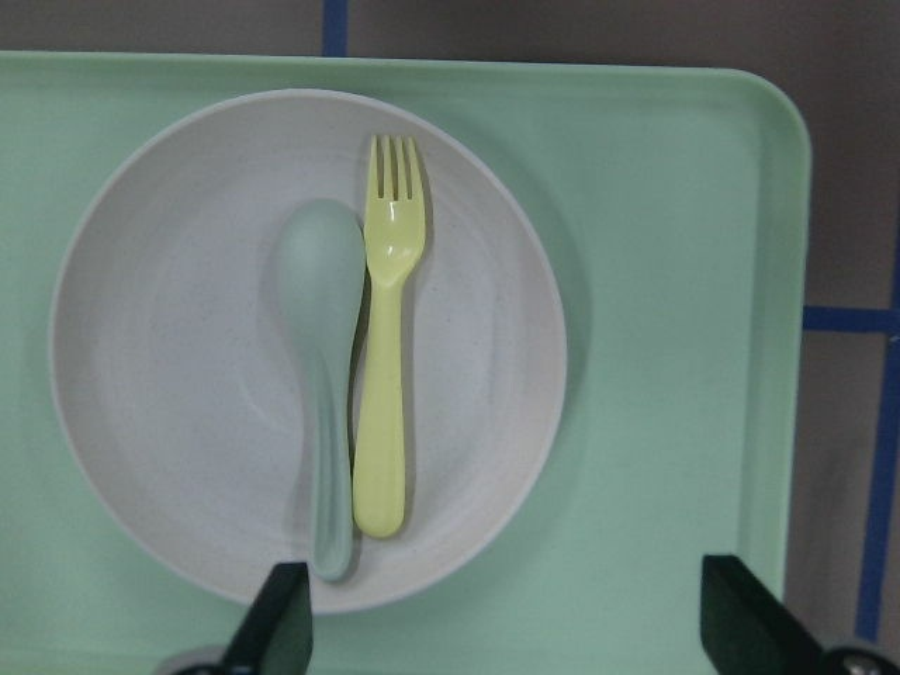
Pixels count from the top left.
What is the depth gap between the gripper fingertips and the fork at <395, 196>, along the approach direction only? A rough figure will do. around 0.11 metres
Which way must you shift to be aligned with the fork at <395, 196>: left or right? left
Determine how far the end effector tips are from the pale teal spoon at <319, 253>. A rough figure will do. around 0.16 metres
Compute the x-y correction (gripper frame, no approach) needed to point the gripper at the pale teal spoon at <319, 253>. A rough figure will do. left by 0.07 metres; up by 0.08 metres
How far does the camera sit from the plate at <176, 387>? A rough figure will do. around 0.28 metres
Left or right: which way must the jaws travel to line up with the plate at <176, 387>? left
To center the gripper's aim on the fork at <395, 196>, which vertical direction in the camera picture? up
